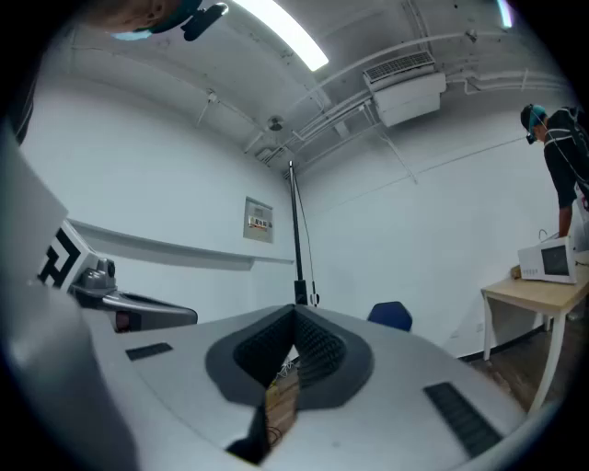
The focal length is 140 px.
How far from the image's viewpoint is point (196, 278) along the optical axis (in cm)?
114.6

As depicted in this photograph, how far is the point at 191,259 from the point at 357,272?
184.8cm

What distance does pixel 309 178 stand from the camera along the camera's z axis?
7.973ft

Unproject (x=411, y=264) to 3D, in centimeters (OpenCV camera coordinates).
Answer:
(126.5, 31.8, 123.6)

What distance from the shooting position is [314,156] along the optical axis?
240.5 cm

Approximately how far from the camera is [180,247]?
1090mm

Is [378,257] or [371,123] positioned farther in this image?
[371,123]

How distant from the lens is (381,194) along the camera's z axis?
1591mm

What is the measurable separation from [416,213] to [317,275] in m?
1.492

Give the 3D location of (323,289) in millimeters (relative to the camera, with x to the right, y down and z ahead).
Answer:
(390, 752, 1838)

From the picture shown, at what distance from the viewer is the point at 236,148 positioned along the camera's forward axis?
1.827m

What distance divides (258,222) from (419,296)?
209.4 cm

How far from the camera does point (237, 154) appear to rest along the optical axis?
181.5 cm

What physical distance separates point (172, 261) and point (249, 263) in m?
0.862

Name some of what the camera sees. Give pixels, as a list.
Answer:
- post (300, 276)

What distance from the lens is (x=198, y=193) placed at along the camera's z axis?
1.233 meters

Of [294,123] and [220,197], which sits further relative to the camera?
[294,123]

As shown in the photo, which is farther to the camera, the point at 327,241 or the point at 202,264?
the point at 327,241
